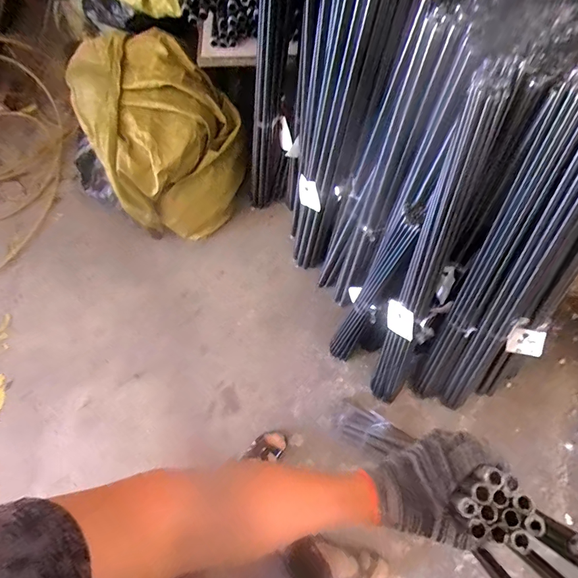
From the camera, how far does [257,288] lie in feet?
4.32

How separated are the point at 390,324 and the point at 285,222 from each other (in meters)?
0.58

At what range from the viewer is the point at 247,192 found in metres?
1.32

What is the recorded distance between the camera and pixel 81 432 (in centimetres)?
119.3

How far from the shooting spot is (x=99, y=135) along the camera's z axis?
3.743ft

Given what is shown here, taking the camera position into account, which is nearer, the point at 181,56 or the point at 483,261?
the point at 483,261

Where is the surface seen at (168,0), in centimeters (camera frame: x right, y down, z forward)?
(-34.8, -83.6, 106.7)

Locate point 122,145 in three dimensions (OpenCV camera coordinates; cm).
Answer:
(-49.3, -42.3, 108.8)

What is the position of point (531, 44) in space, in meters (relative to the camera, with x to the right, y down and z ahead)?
(0.382, -0.385, 0.580)

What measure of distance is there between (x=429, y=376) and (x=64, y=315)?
125.6 centimetres

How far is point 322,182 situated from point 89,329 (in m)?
0.95

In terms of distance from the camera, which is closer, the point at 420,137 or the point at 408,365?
the point at 420,137

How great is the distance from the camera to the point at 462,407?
117.4 cm

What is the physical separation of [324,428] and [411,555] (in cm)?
41.9

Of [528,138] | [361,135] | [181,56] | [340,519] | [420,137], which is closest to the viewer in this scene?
[340,519]

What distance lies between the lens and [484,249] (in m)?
0.77

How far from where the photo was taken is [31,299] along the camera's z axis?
1324 mm

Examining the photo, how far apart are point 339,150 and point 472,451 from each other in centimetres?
72.5

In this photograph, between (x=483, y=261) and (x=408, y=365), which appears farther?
(x=408, y=365)

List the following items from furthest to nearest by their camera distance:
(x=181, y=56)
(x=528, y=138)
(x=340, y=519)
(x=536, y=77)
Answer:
(x=181, y=56) > (x=528, y=138) > (x=536, y=77) > (x=340, y=519)

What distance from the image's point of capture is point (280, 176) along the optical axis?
1.24 meters

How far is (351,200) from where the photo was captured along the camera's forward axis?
101.1 centimetres

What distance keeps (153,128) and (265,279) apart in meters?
0.59
